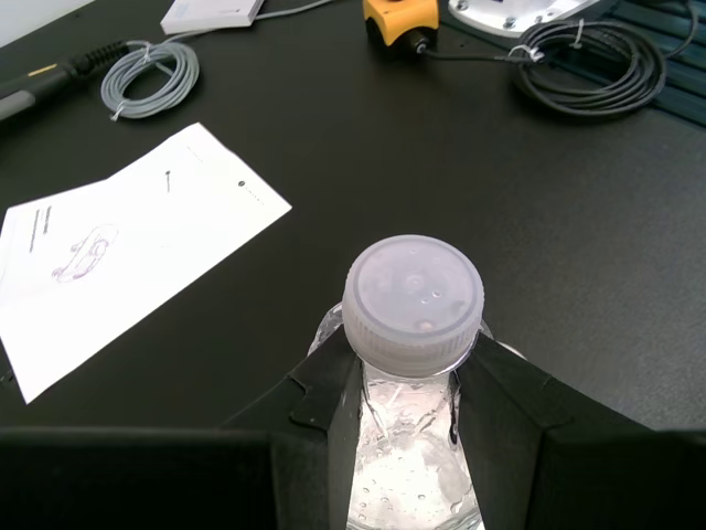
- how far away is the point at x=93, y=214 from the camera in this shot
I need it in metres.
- The camera is 0.481 metres from the point at x=93, y=214.
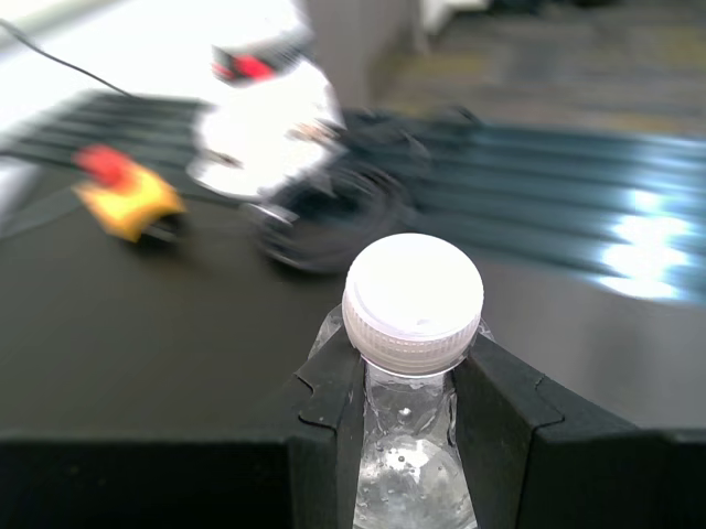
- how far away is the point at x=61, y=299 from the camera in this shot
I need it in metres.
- The camera is 0.464 metres from the point at x=61, y=299.
